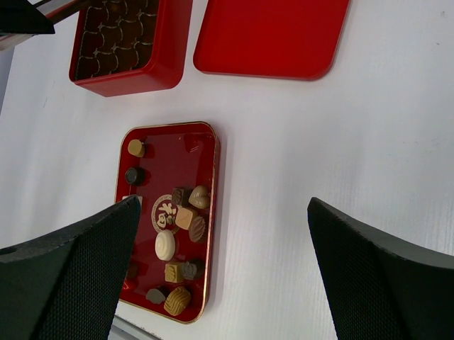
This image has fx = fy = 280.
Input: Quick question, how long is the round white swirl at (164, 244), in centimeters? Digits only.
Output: 3.8
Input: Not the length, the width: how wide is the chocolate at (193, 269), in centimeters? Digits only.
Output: 2.7
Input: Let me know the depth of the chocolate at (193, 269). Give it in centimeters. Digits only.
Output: 32.1
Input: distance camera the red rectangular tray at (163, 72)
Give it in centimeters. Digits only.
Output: 36.9
